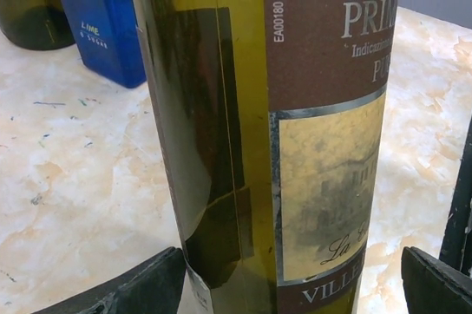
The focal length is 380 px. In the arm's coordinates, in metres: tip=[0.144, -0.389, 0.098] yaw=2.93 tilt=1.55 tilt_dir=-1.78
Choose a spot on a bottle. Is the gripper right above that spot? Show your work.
Bottle: at (265, 68)
Where the gripper would land: (291, 256)
Gap right in the picture ~ -0.013 m
Gap up in the picture ~ -0.001 m
Picture right, in the arm's axes = (cos(yaw), sin(yaw)) = (cos(2.93), sin(2.93)) = (-0.978, 0.210)
Picture up, in the arm's axes = (-sin(yaw), cos(yaw)) = (-0.210, -0.978)
Move = gap right * picture right + gap up * picture up = -0.013 * (-0.978, 0.210) + (-0.001) * (-0.210, -0.978) = (0.013, -0.002) m
New position = tip + move = (0.144, -0.389) + (0.013, -0.002) = (0.157, -0.391) m
Distance to move = sqrt(0.013**2 + (-0.002)**2) = 0.013 m
Lined up (within 0.02 m)? 0.013 < 0.02, so yes
